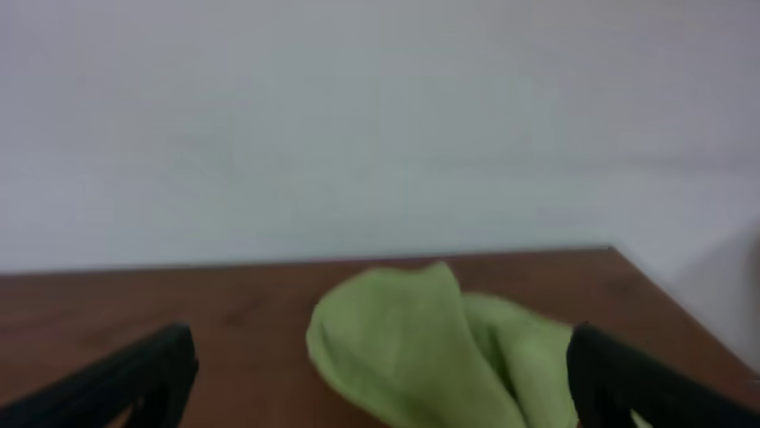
Along the line the hand is pointing, how far ahead of the fingertips does the green cloth located at [398, 339] lie, in metres? -> 0.195 meters
Please report the left/right offset of the green cloth located at [398, 339] from the gripper. I need it in metres. -> 0.018 meters to the right
